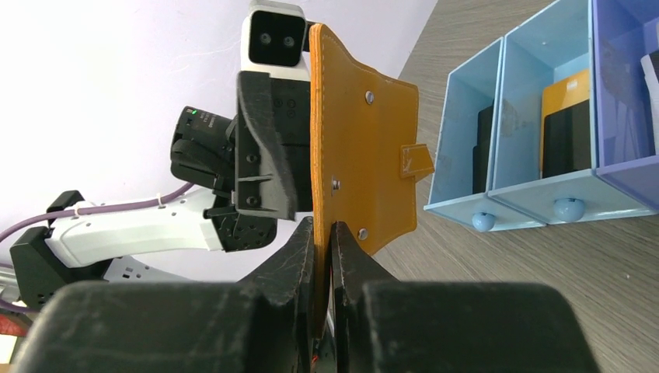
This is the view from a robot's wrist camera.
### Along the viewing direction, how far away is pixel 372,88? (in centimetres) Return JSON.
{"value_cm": 15.9}

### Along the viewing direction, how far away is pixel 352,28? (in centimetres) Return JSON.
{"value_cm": 68.5}

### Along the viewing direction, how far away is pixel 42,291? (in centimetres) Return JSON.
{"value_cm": 37.3}

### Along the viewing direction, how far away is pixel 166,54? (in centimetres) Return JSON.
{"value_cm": 63.1}

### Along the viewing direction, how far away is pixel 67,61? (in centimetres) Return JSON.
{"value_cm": 60.1}

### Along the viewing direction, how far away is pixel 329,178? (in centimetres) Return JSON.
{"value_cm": 12.2}

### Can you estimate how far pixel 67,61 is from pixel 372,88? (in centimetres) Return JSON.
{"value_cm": 68.9}

